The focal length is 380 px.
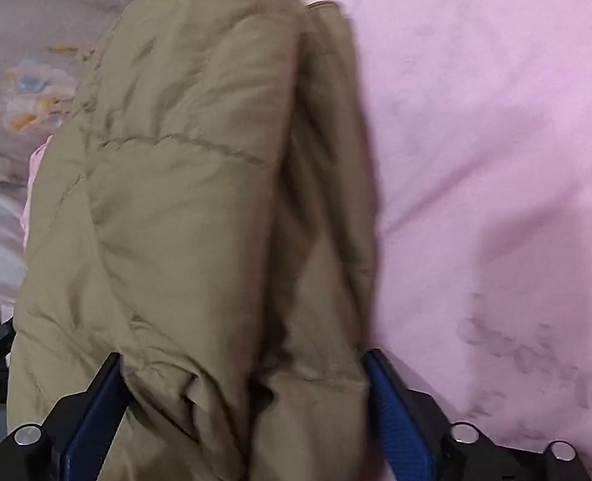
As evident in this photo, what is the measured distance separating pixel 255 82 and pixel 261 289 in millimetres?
63

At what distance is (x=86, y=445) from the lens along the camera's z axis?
6.8 centimetres

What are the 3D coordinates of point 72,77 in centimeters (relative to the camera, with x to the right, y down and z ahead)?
(-50.1, -39.2, 70.2)

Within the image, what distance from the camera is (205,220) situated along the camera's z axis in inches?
3.96

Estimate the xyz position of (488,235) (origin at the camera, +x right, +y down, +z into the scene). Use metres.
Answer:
(0.057, -0.002, 0.102)

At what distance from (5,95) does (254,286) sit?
0.95 meters

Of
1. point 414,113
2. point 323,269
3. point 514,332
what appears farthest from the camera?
point 414,113

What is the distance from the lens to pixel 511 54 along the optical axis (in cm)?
10.7

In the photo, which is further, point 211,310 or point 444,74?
point 444,74

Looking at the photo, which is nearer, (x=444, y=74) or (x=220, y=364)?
(x=220, y=364)

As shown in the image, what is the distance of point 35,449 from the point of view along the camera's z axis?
0.06m

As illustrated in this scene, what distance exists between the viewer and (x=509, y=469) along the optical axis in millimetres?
63

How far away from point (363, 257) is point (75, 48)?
0.83 metres

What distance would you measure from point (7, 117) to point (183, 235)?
38.62 inches

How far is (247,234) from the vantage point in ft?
0.33

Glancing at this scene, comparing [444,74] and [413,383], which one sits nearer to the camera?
[413,383]

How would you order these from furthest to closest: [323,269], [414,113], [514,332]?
1. [414,113]
2. [323,269]
3. [514,332]

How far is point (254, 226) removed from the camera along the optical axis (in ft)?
0.34

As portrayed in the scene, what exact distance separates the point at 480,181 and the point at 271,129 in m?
0.07

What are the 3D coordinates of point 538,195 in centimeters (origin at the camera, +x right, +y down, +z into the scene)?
(7.1, -1.4, 9.3)

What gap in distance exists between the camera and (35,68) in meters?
0.64

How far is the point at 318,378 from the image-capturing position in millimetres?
103

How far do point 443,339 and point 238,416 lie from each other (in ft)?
0.21
